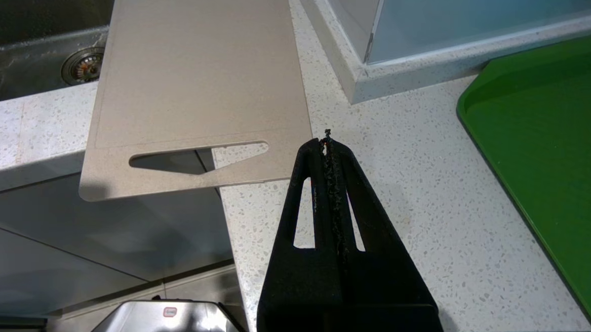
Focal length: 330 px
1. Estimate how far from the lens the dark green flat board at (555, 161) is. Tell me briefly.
The dark green flat board at (555, 161) has a depth from the camera of 34.8 centimeters.
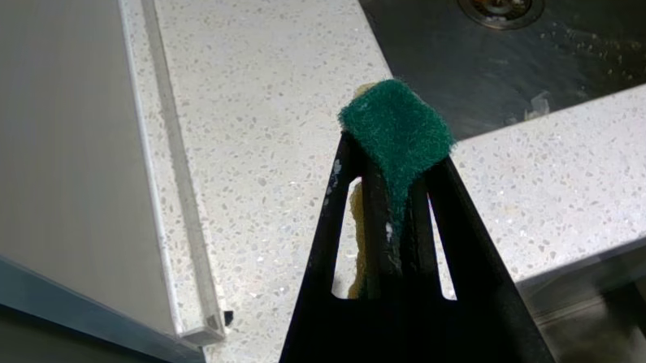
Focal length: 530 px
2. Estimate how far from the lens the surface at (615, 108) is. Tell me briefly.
The surface at (615, 108) has a depth from the camera of 36.3 centimeters.
